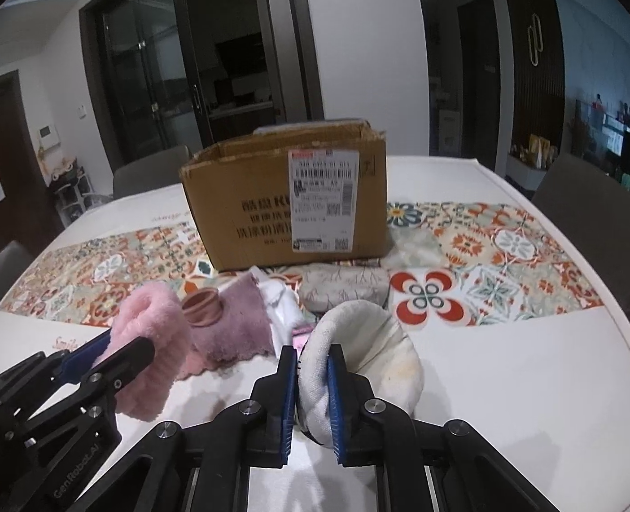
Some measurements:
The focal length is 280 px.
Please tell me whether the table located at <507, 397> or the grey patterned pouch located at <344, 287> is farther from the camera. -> the grey patterned pouch
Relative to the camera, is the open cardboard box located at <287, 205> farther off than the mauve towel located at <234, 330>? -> yep
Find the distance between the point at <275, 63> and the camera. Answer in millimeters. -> roughly 1399 millimeters
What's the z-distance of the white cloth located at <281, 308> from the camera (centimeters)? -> roughly 28.0 centimeters
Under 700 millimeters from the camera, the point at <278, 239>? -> yep
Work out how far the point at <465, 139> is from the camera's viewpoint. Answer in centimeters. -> roughly 296.0 centimeters
